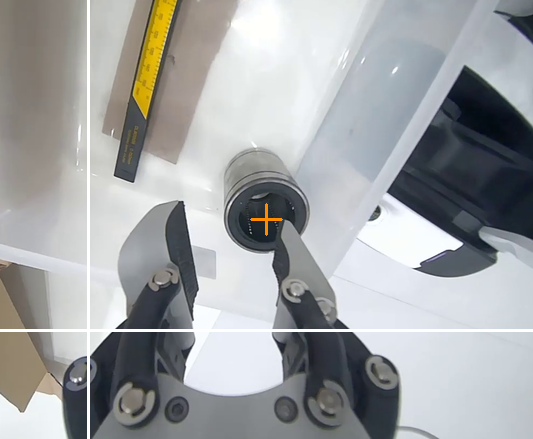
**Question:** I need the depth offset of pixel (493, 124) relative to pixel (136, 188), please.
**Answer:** 44.3 cm

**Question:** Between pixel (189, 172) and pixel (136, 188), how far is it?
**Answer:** 4.6 cm

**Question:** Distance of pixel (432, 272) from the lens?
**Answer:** 80.8 cm

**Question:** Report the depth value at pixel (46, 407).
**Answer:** 33.4 cm

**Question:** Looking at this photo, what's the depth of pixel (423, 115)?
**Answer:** 11.6 cm

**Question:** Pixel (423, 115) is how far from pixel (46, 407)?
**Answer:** 57.6 cm

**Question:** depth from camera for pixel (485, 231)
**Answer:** 63.1 cm

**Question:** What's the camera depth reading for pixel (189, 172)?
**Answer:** 20.6 cm

